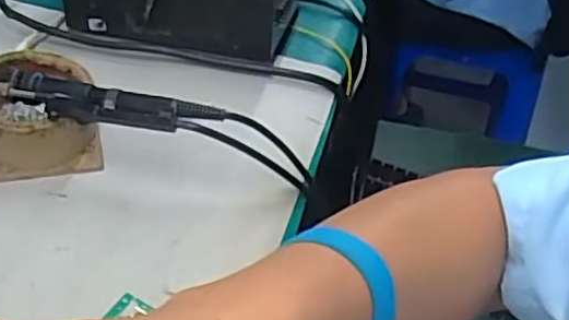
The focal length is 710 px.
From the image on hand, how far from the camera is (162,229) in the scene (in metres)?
0.44

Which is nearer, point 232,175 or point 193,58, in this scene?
point 232,175

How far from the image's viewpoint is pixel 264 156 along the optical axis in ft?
1.48

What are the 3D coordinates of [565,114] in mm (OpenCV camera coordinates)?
(660, -107, 1757)

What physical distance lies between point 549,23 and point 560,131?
28.06 inches

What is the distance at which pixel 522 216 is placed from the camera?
360 millimetres

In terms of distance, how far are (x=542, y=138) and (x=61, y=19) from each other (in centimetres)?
141.4

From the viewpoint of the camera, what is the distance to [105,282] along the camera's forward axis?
0.41 metres

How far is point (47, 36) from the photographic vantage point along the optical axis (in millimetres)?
561

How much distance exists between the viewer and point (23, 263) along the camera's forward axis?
410mm

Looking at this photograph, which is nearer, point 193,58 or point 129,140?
point 129,140

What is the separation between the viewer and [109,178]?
47.0 cm

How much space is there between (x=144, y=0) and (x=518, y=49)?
787 mm

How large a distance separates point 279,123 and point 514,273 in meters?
0.22

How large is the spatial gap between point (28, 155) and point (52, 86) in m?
0.05

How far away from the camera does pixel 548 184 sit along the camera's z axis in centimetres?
36.5

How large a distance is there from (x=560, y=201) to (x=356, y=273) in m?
0.11

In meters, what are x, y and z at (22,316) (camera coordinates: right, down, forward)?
(-0.148, 0.088, 0.387)

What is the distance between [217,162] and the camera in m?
0.48

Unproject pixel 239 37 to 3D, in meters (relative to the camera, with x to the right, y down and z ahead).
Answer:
(-0.036, -0.095, 0.556)
